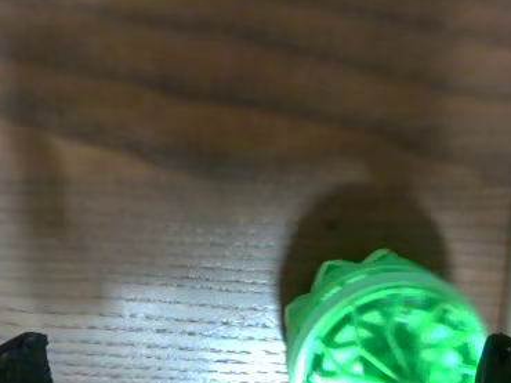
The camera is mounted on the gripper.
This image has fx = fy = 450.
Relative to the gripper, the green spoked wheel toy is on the right.
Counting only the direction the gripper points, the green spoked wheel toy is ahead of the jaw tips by 1.1 centimeters.
